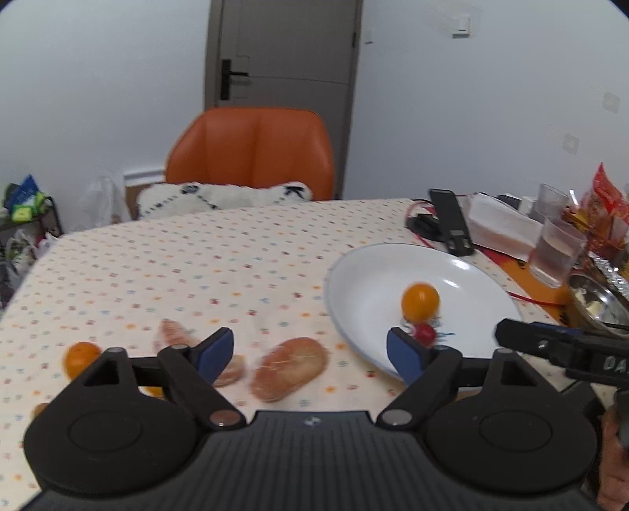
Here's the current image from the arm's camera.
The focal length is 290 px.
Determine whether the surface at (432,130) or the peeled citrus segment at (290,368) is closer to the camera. peeled citrus segment at (290,368)
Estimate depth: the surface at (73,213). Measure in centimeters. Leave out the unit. 131.0
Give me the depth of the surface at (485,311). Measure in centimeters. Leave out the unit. 27.7
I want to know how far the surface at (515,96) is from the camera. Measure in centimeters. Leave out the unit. 66.1
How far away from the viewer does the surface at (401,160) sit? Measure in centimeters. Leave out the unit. 130.2
